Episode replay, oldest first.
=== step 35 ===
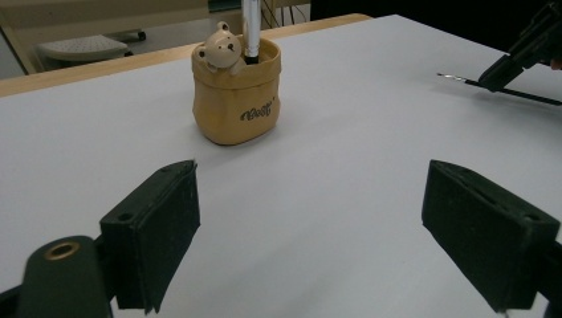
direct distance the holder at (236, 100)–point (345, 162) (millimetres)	114
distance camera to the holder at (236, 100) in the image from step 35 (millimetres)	244
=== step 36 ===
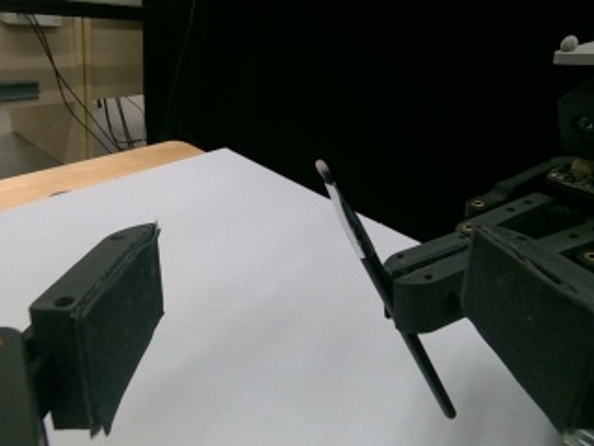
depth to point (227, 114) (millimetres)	1537
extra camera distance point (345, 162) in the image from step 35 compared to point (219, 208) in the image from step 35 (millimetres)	47
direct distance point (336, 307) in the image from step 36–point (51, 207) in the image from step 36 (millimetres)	306
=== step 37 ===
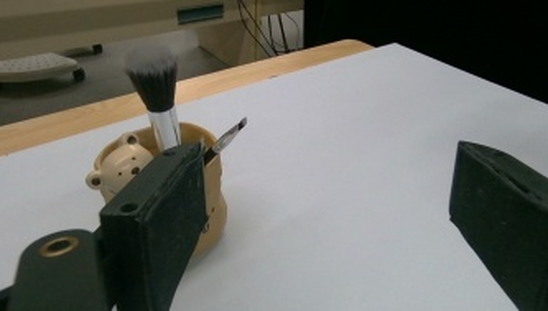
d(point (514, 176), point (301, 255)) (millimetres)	209
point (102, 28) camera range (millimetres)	1333
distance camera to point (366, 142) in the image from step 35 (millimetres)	293
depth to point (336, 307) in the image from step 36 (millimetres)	373
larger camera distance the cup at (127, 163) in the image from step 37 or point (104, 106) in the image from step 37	point (104, 106) in the image from step 37
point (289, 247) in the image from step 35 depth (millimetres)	200
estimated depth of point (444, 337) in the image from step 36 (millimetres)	369
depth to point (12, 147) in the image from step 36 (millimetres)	1702
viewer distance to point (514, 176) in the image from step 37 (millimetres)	75
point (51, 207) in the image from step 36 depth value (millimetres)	399
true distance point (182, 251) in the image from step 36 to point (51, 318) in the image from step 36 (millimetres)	337
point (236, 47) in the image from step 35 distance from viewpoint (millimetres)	213
